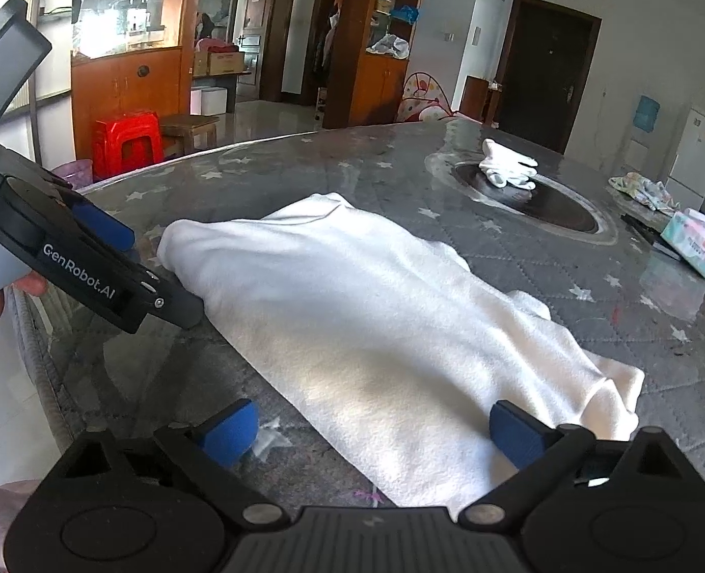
What depth would a depth sensor at the camera report for the spot at (563, 81)?
A) 3.39 m
B) 9.36 m
C) 5.63 m
A
What depth would a depth sensor at the camera report for the spot at (196, 400)?
A) 0.71 m
B) 0.34 m
C) 0.16 m
D) 0.08 m
C
What depth would a depth sensor at the camera report for the spot at (643, 97)?
A) 2.77 m
B) 1.31 m
A
What depth would a depth sensor at the camera report for the spot at (583, 57)?
A) 5.41 m
B) 3.09 m
B
What depth would a depth sensor at the camera report for the spot at (439, 102)?
A) 3.44 m
B) 2.30 m
C) 1.54 m
D) 5.14 m
A
What depth would a depth sensor at the camera report for the spot at (543, 79)?
A) 15.03 m
B) 9.28 m
C) 5.73 m
D) 3.53 m
D
how far between the spot at (502, 187) and the spot at (563, 81)
A) 4.26 m
B) 8.70 m
C) 1.02 m
D) 2.08 m
A
